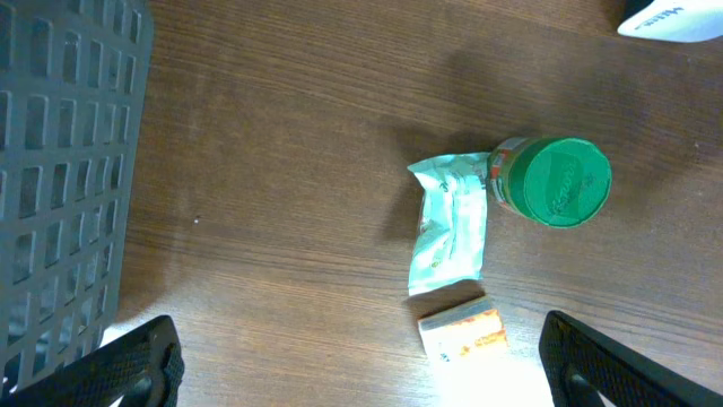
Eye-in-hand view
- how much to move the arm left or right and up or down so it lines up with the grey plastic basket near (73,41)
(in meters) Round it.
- 0.17 m left, 0.06 m up
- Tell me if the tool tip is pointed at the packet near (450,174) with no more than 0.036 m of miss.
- Nope
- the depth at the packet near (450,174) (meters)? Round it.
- 0.30 m
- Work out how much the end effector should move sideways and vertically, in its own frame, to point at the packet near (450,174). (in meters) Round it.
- 0.07 m right, 0.04 m down
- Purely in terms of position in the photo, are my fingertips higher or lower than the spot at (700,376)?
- Higher
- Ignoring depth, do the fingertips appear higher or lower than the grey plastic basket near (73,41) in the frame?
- Lower
